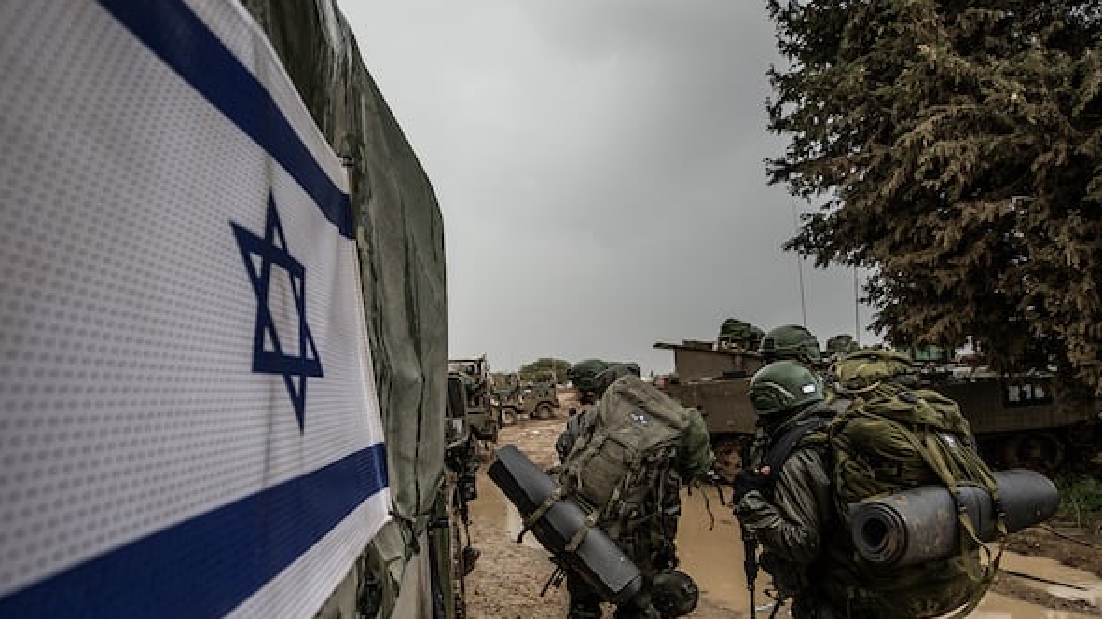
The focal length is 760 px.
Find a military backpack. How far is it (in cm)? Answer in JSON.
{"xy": [907, 461], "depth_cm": 208.4}
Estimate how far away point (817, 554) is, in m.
2.271
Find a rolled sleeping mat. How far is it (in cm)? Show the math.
Location: (940, 521)
Endpoints: (853, 539), (1058, 491)
Size in pixels = √((1058 - 853)² + (539 - 491)²) = 211 px
Actual size ≈ 54.2 cm
Distance = focal length · actual size / size in pixels = 760 · 54.2 / 211 = 195.2 cm
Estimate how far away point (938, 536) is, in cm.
193.3
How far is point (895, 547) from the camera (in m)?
1.894
